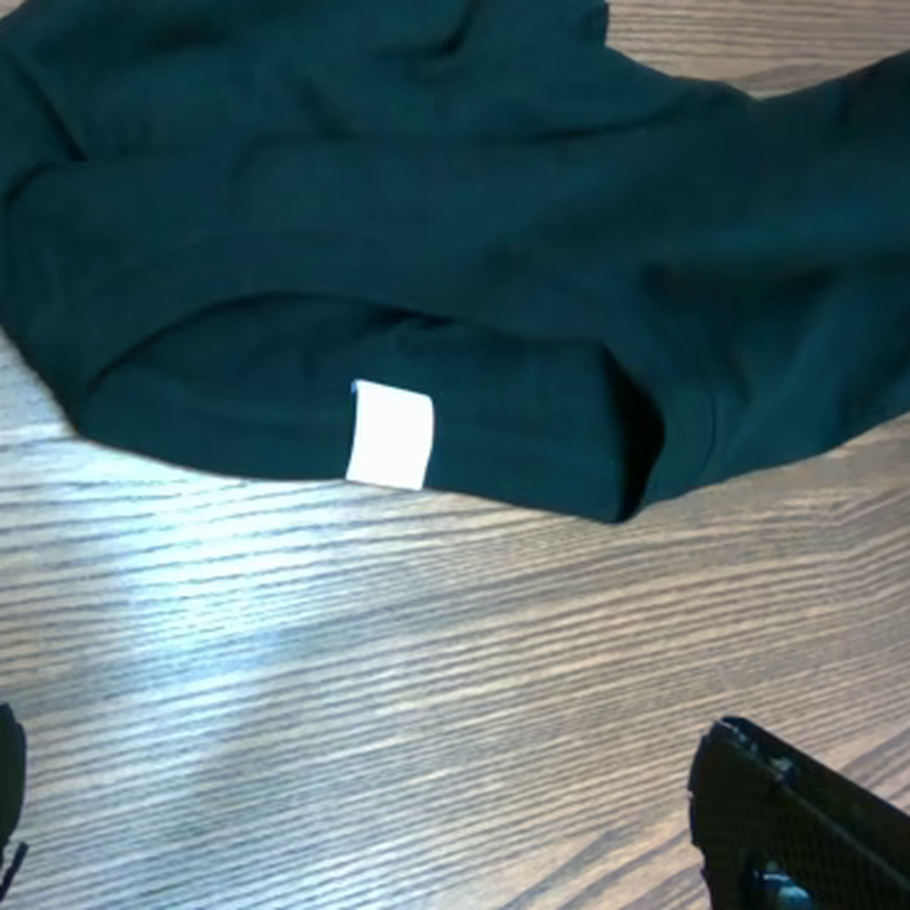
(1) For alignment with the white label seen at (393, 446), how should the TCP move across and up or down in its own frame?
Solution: 1.0 cm to the right, 4.3 cm down
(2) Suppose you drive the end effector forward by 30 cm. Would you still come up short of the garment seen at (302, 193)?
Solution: no
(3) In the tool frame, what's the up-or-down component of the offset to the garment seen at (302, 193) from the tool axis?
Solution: 3.2 cm up
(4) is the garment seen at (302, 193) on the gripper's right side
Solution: no
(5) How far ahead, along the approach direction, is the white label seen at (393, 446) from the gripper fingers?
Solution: 17.2 cm
